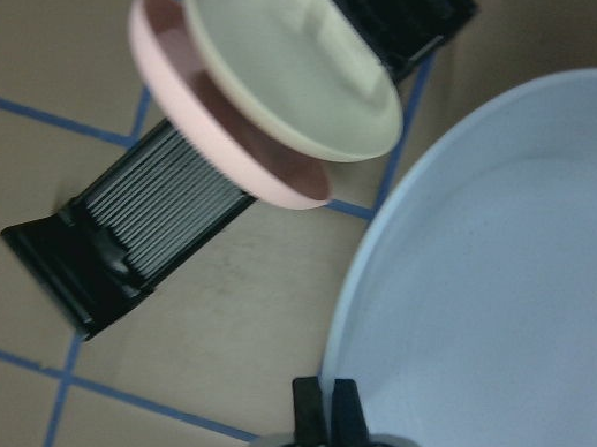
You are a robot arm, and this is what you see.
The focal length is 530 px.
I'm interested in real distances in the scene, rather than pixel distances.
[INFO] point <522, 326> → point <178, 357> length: 14.8 inches.
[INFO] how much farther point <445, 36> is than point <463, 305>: 9.4 inches.
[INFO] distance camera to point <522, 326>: 8.6 inches.
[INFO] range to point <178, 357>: 20.4 inches.
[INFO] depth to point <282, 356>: 20.2 inches.
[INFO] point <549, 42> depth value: 18.4 inches.
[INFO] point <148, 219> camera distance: 19.4 inches.
